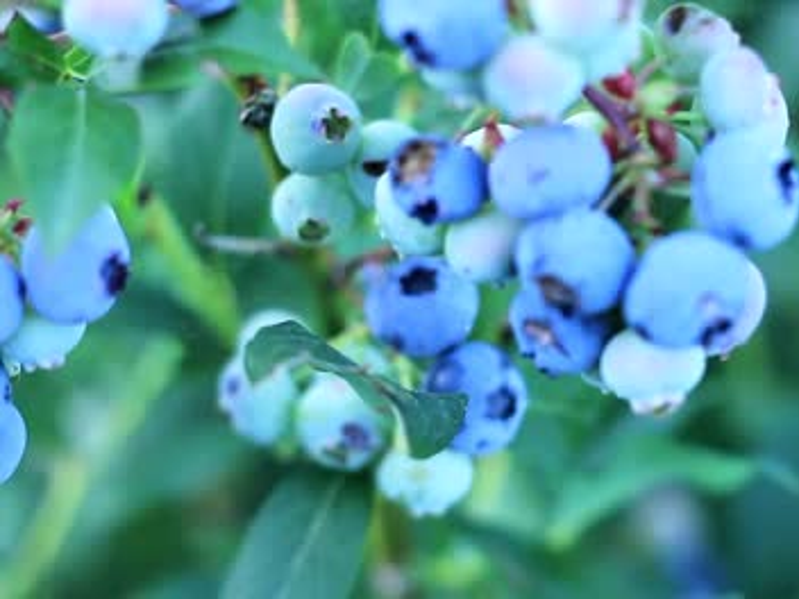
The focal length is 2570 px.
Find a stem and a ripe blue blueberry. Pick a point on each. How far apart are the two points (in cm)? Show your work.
Stem: at (614, 119), depth: about 27.8 cm
Ripe blue blueberry: at (686, 291), depth: about 26.7 cm
Offset in the image plane: about 2.0 cm
Depth offset = 27.8 - 26.7 = 1.1 cm
Straight-line distance = sqrt(offset in the image plane^2 + depth offset^2) = sqrt(2.0^2 + 1.1^2) = 2.3 cm
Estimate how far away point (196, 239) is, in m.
0.40
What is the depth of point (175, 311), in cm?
41.3
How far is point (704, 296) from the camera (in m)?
0.27
